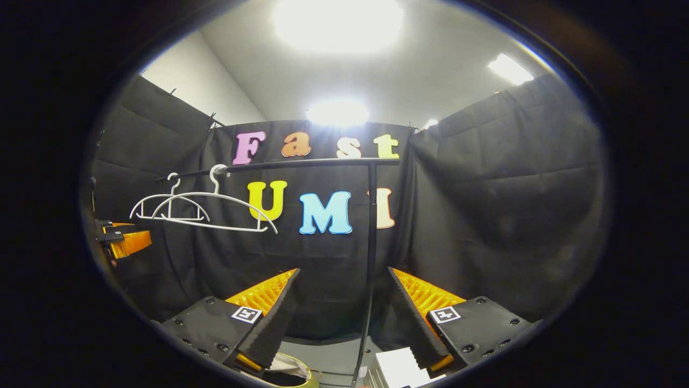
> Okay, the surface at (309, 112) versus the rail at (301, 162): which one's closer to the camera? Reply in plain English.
Comparing the surface at (309, 112) with the rail at (301, 162), the nearer to the camera is the rail at (301, 162).
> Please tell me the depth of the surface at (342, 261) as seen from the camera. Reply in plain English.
Measured from the camera, the surface at (342, 261) is 100.4cm away.
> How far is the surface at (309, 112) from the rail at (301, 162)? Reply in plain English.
The surface at (309, 112) and the rail at (301, 162) sit about 280.5cm from each other.
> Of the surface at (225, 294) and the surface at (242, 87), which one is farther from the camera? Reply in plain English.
Between the surface at (242, 87) and the surface at (225, 294), the object deeper in the scene is the surface at (242, 87).
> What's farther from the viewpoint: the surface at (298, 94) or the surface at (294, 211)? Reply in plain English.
Given the surface at (298, 94) and the surface at (294, 211), the farther one from the lens is the surface at (298, 94).
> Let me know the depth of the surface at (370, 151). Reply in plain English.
The z-distance from the camera to the surface at (370, 151) is 120.9cm.
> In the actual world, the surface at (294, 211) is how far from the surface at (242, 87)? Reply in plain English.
The estimated distance from the surface at (242, 87) to the surface at (294, 211) is 255.1cm.
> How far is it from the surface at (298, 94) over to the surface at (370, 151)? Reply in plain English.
The estimated distance from the surface at (370, 151) to the surface at (298, 94) is 201.4cm.
